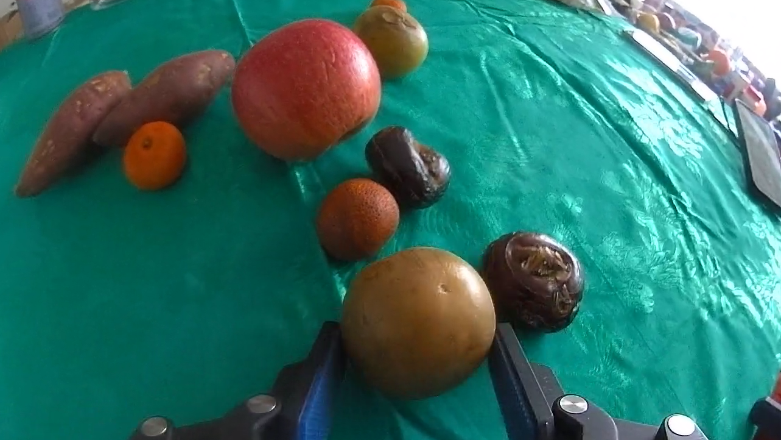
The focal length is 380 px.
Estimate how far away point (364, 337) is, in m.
0.10
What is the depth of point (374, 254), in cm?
14.4
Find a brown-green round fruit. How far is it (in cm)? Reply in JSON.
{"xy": [417, 320], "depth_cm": 9.6}
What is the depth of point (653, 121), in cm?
28.5
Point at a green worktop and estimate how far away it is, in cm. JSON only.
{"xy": [602, 172], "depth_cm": 21.9}
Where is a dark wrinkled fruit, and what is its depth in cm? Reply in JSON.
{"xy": [533, 282], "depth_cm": 13.5}
